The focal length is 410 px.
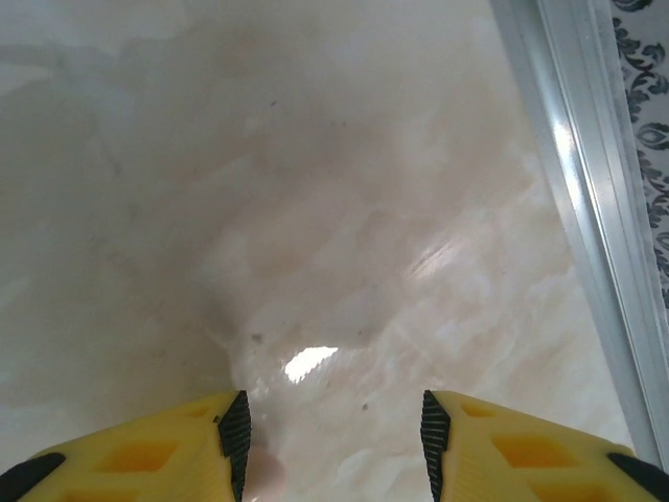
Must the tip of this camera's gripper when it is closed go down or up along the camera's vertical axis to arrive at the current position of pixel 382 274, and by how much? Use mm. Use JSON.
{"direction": "up", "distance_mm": 31}

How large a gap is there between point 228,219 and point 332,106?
31mm

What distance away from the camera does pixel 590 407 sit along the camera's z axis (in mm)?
153

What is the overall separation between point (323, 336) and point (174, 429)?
0.131 ft

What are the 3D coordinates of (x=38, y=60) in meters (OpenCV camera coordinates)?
(-0.047, -0.031, 0.065)

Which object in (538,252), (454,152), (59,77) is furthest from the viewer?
(538,252)

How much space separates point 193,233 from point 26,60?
0.038 metres

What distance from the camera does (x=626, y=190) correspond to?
7.22 inches

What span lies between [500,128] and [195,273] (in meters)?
0.079

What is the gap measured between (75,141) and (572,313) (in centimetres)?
14.2

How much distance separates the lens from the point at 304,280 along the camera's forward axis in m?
0.094

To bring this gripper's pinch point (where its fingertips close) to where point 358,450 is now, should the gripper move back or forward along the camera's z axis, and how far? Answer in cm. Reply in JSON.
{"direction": "forward", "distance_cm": 2.3}

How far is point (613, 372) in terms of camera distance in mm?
158

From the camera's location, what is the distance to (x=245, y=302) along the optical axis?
0.296 feet

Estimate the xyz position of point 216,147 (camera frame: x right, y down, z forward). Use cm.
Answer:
(-2.2, -2.0, 7.8)

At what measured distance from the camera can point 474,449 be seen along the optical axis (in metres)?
0.064

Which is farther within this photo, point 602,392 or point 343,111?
point 602,392

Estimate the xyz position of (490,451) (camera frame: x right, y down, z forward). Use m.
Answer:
(0.024, 0.031, 0.064)

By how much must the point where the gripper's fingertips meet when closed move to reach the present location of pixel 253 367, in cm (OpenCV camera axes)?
(-2.0, -0.9, 0.3)

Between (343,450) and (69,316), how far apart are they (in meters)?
0.078

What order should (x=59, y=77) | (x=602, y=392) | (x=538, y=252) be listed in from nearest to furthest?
(x=59, y=77) < (x=538, y=252) < (x=602, y=392)

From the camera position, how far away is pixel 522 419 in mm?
74

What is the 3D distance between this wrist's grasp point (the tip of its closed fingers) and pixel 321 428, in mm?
20

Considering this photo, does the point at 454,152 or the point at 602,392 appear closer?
the point at 454,152

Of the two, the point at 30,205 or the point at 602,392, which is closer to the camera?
the point at 30,205

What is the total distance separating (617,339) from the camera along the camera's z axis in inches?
6.88

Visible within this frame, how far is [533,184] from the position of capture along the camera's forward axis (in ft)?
0.359
